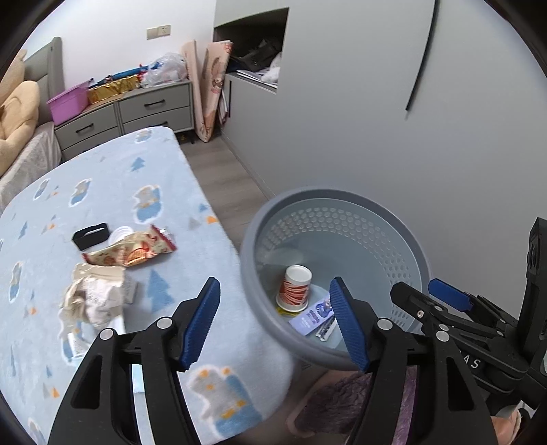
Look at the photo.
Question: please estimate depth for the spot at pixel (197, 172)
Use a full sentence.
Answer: In this image, the depth of the spot at pixel (197, 172) is roughly 109.4 centimetres.

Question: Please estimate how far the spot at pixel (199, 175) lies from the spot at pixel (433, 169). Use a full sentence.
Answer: The vector from the spot at pixel (199, 175) to the spot at pixel (433, 169) has a length of 107.2 centimetres.

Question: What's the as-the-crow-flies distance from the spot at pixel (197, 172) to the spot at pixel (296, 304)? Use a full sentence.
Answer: The direct distance between the spot at pixel (197, 172) and the spot at pixel (296, 304) works out to 96.7 centimetres.

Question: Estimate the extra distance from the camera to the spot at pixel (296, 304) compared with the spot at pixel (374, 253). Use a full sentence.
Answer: Relative to the camera, the spot at pixel (296, 304) is deeper than the spot at pixel (374, 253) by 6.6 centimetres.

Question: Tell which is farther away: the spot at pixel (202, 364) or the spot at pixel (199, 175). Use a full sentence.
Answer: Seen from the camera, of the spot at pixel (202, 364) and the spot at pixel (199, 175) the further one is the spot at pixel (199, 175).

